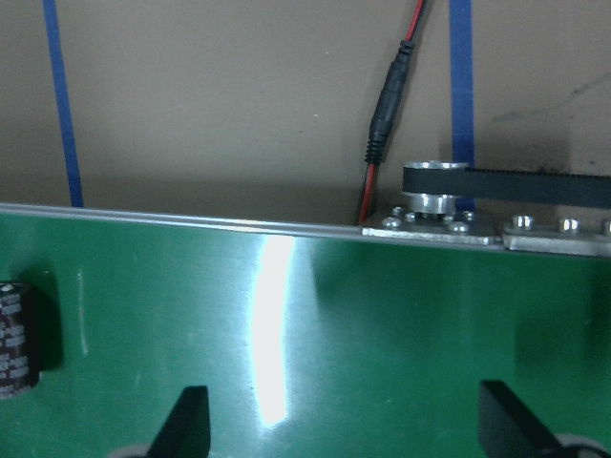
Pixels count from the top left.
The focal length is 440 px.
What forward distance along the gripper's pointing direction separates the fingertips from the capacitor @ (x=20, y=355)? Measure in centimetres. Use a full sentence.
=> The gripper's remaining advance to be level with the capacitor @ (x=20, y=355) is 5.7 cm.
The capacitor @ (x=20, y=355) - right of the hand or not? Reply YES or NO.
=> NO.
